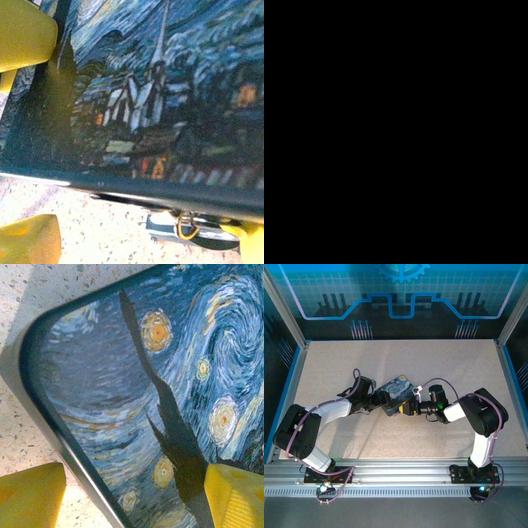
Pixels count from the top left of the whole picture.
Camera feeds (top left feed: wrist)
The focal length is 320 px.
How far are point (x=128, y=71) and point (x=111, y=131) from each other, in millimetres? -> 13 mm
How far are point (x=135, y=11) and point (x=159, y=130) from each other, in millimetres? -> 33 mm
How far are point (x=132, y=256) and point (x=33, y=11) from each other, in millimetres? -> 119 mm
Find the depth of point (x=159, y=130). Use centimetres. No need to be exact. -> Looks like 5 cm.
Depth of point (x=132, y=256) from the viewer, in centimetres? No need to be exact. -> The depth is 16 cm.
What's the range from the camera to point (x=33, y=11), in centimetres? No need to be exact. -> Close to 10 cm.
